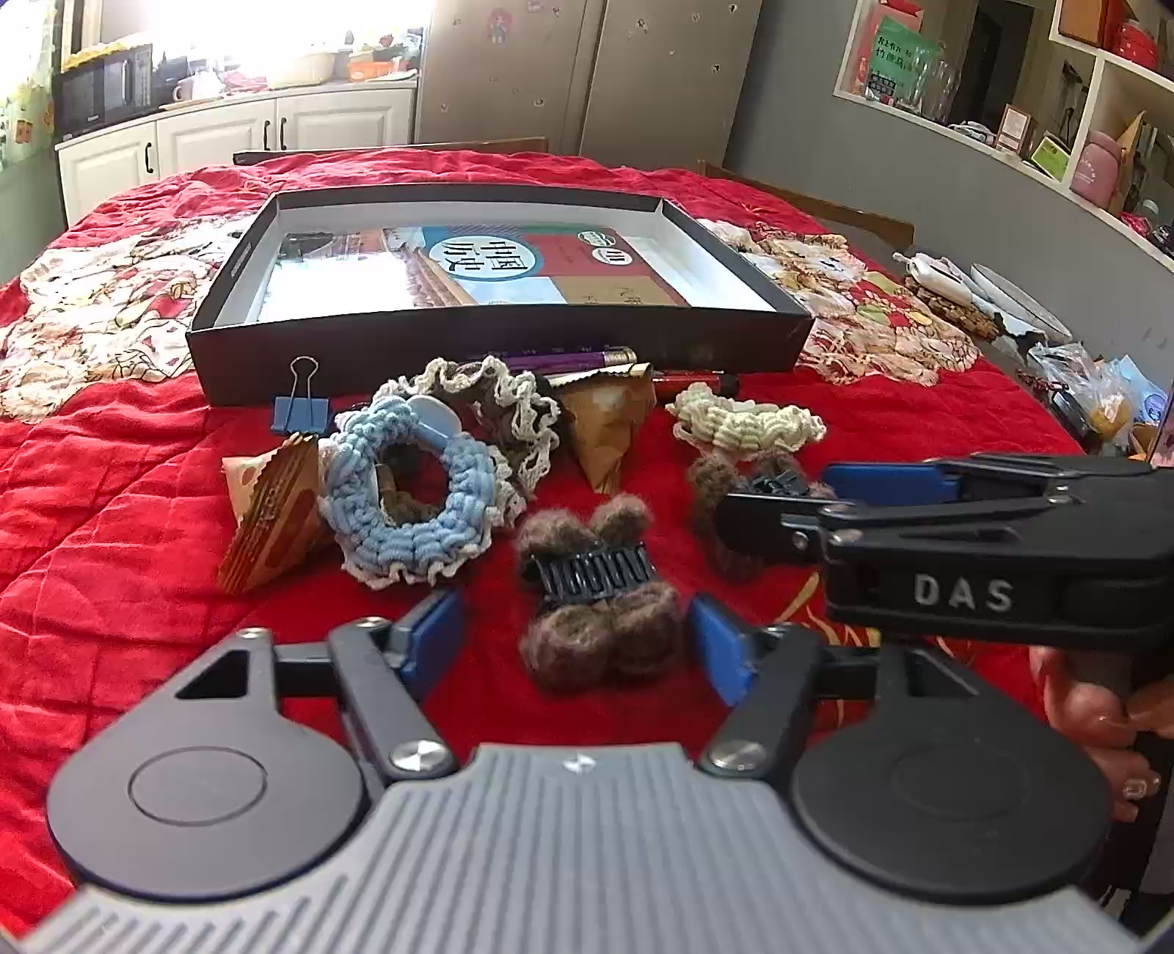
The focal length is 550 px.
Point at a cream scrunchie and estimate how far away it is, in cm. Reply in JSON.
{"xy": [743, 428], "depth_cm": 21.1}
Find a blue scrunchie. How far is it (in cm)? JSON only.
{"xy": [376, 548], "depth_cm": 15.2}
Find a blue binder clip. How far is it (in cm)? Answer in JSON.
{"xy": [295, 415], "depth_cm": 20.8}
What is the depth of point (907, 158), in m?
0.92
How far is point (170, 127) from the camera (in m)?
1.12
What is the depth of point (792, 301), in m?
0.30
